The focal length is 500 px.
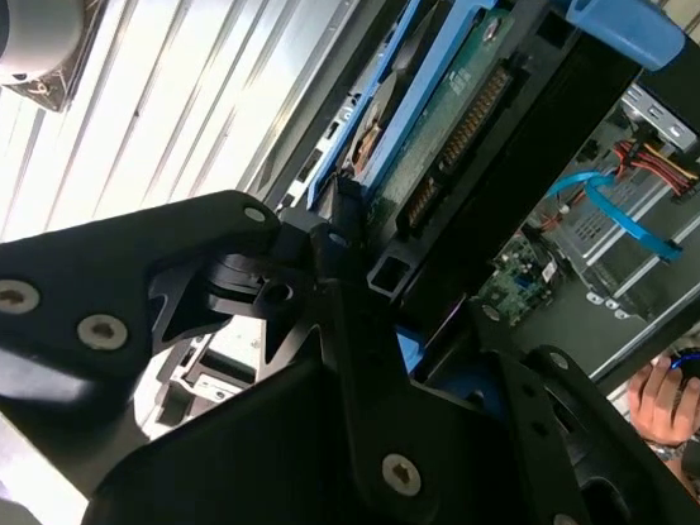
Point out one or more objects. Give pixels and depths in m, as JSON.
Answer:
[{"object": "disk", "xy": [458, 132], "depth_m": 0.111}]

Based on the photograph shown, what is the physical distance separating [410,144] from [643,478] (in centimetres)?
9.4

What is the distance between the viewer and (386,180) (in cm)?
14.5

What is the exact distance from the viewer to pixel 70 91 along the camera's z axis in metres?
0.472

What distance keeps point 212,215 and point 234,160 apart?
43.3 cm

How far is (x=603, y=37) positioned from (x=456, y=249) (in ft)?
0.169

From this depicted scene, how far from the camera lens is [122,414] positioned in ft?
0.225

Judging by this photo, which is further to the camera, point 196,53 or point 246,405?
point 196,53

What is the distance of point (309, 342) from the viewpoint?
95 mm

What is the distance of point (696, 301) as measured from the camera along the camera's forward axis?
1.330ft

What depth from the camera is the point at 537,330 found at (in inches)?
22.55

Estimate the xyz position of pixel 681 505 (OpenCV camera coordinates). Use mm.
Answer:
(58, 43, 87)

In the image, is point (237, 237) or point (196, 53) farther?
point (196, 53)

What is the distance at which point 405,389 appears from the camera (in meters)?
0.080

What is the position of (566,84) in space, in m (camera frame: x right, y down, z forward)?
(0.043, -0.036, 0.098)

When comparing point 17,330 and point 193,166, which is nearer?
point 17,330

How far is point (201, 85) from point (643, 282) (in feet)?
1.524

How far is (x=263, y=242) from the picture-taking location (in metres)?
0.108
